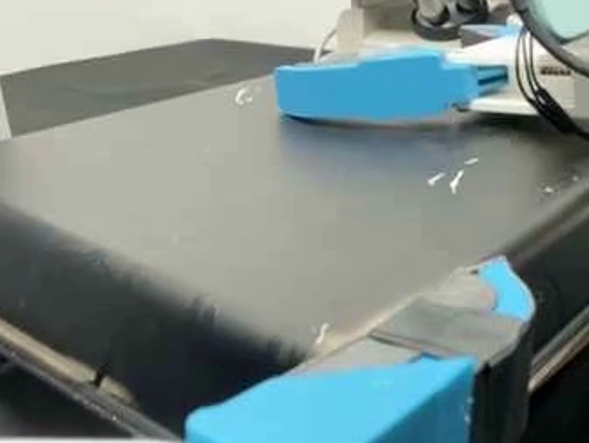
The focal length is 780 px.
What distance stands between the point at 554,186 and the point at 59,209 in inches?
7.36

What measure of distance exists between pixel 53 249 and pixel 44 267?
0.033 feet

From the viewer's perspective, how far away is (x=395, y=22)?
0.719 metres

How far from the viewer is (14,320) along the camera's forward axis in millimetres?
315

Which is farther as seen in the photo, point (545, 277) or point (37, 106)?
point (37, 106)

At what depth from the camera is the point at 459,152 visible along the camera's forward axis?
33.7 cm

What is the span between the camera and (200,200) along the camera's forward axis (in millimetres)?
304

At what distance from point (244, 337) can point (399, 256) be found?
0.059 metres

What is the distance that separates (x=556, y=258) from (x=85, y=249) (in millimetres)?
162

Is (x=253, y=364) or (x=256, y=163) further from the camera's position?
(x=256, y=163)

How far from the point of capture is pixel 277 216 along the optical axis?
285 millimetres

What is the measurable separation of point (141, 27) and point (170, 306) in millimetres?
1046

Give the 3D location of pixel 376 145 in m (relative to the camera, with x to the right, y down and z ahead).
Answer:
(0.037, -0.034, 0.354)

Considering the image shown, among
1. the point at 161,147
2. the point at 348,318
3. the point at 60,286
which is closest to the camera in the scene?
the point at 348,318

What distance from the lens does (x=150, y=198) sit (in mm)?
310

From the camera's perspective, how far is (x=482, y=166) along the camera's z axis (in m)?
0.319

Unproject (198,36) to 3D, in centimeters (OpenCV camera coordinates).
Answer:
(-14.6, -28.6, 123.6)

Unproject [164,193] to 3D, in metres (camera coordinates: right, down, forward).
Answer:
(-0.050, -0.011, 0.314)

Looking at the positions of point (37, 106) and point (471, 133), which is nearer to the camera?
point (471, 133)

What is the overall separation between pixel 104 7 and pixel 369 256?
1.038 meters

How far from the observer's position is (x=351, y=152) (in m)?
0.345

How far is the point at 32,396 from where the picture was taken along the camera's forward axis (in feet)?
1.348

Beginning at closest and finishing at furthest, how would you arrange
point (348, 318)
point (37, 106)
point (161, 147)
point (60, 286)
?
1. point (348, 318)
2. point (60, 286)
3. point (161, 147)
4. point (37, 106)
